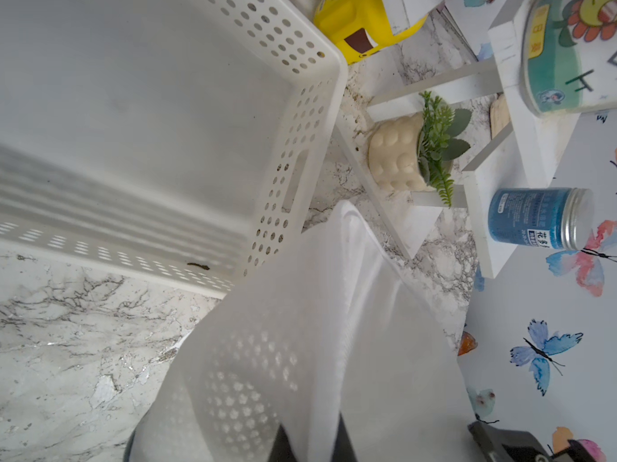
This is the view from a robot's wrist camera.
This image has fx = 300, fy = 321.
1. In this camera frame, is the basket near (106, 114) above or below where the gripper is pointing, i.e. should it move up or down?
Up.
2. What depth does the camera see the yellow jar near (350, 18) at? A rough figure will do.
Roughly 12 inches.
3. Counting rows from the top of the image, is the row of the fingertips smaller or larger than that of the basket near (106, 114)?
Larger.
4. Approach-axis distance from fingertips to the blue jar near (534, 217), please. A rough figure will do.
Roughly 10 inches.
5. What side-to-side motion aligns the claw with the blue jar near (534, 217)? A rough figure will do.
10 inches right.
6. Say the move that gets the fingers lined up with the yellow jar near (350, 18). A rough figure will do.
2 inches right; 6 inches up.
